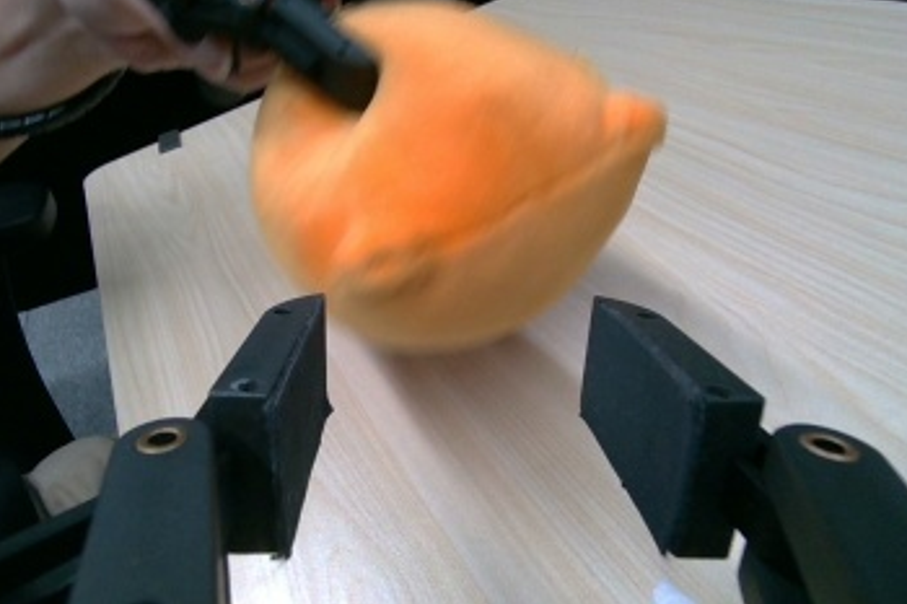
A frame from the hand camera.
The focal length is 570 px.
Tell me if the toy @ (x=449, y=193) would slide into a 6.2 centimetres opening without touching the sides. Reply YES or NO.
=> NO
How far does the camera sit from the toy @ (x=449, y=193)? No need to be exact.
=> around 15 centimetres
